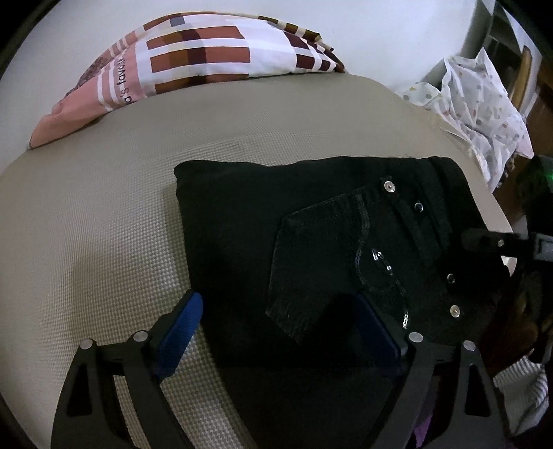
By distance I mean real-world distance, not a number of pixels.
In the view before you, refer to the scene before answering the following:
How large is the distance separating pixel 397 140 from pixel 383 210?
0.23m

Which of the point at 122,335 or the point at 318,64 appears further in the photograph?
the point at 318,64

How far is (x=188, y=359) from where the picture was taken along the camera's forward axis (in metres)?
0.12

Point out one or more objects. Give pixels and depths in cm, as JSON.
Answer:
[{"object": "pants", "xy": [311, 248], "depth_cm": 12.7}, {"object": "bed", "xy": [103, 215], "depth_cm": 15.9}]

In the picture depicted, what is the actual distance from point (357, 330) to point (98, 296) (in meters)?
0.19

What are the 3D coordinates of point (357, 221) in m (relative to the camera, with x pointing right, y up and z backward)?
(0.056, 0.008, -0.137)

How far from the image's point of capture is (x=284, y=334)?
105 mm

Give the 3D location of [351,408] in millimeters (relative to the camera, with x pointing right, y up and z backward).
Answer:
(43, -100, -85)

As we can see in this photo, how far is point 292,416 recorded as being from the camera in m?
0.08

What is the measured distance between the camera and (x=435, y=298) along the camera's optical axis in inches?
4.75

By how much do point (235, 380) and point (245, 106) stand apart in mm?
319

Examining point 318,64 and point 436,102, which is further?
point 436,102

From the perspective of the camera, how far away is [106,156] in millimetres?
199

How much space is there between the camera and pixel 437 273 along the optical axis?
5.06 inches

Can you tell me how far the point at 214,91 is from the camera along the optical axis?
0.28 m

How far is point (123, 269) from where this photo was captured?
0.14m

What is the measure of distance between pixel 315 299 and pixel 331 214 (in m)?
0.06

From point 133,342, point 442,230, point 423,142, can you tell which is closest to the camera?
point 133,342
